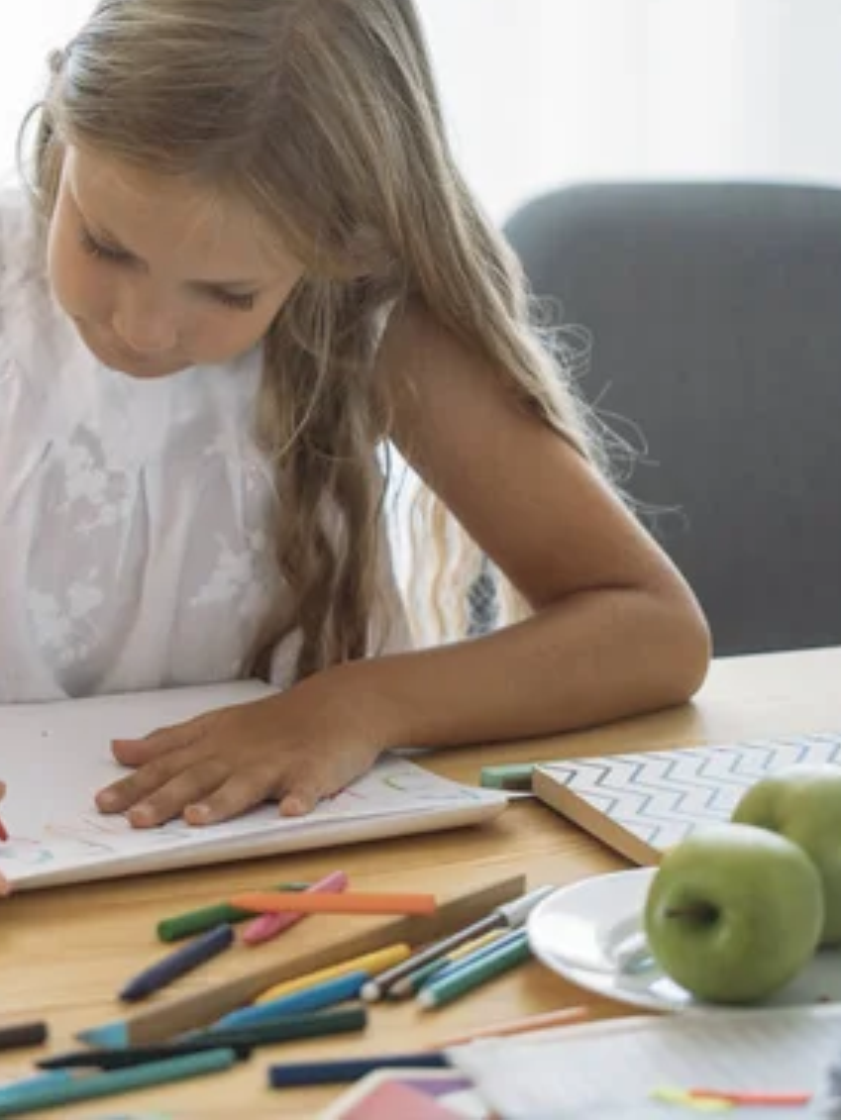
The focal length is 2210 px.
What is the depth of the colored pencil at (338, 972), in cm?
96.5
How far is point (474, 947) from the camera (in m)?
0.988
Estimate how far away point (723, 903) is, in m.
0.906
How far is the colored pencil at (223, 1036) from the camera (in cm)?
88.6
